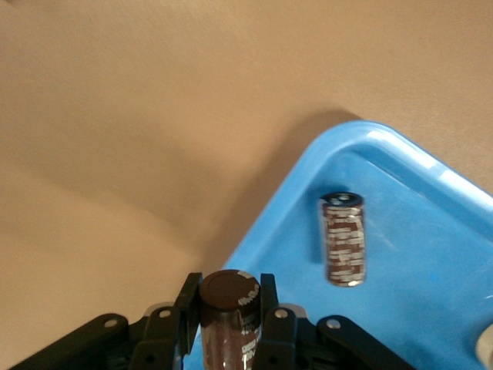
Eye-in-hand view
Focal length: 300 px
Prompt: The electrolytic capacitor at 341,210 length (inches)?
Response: 2.6

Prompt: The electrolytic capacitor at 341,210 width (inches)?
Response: 1.0

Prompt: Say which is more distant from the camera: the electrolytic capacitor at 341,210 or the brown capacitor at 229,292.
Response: electrolytic capacitor

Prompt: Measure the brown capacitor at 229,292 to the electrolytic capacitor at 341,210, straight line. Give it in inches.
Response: 3.7

